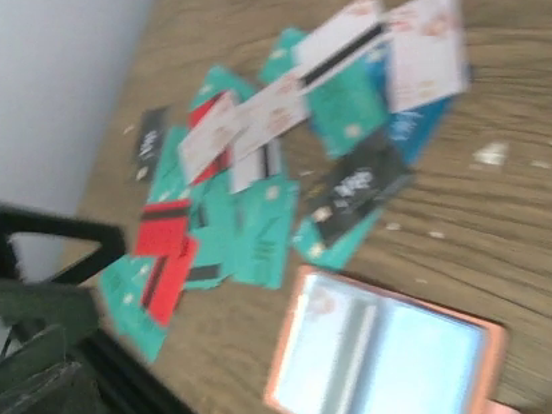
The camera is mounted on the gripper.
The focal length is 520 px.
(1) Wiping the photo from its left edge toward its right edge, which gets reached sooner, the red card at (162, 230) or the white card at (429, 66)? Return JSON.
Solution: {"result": "the red card"}
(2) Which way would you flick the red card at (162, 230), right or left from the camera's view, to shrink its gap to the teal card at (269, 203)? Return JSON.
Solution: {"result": "right"}
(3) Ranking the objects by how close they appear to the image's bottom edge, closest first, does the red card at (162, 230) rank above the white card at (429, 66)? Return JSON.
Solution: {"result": "yes"}
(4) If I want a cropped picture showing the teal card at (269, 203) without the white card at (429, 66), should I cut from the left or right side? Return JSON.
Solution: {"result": "right"}
